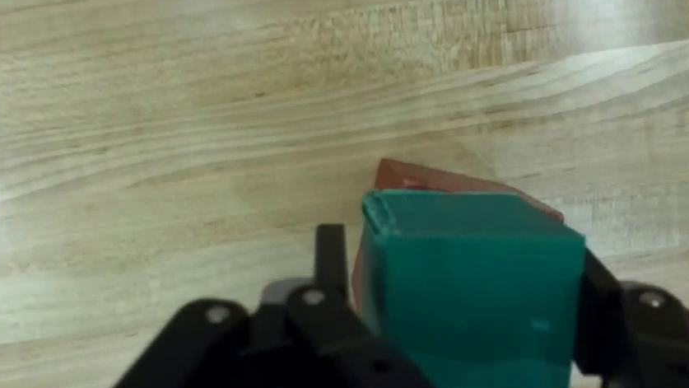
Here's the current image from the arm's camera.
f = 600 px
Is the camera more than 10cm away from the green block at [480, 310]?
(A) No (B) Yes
(B) Yes
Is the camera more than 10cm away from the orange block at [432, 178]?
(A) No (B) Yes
(B) Yes
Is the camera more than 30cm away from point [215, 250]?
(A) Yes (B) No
(B) No
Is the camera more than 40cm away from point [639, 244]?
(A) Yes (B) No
(B) No
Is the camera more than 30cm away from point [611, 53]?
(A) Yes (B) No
(B) No
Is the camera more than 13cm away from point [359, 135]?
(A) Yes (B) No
(A) Yes
